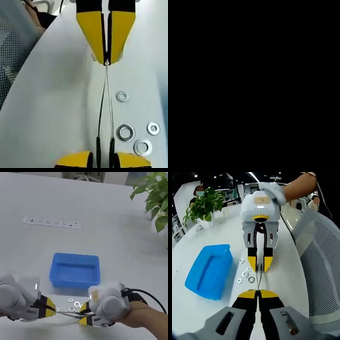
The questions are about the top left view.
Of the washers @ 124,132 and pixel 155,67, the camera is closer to the washers @ 124,132.
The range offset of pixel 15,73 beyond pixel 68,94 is 6.8 cm.
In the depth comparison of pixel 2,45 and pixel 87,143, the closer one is pixel 87,143.
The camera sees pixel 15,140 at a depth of 13.2 cm.
